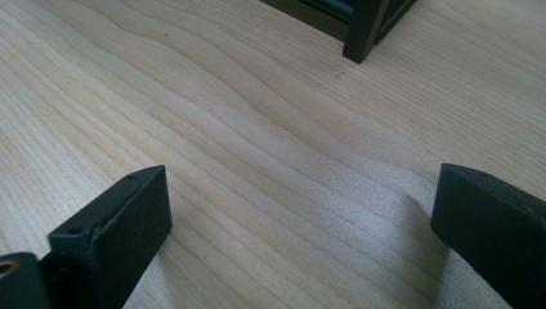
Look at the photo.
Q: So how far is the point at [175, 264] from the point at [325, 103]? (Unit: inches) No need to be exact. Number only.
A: 3
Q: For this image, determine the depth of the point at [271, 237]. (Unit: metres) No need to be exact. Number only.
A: 0.09
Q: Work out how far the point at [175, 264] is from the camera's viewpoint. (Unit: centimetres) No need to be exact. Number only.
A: 9
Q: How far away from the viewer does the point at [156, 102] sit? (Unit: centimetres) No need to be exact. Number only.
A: 11
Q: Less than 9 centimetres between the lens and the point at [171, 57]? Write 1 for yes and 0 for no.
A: 0
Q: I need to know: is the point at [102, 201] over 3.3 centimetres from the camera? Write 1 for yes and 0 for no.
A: 1
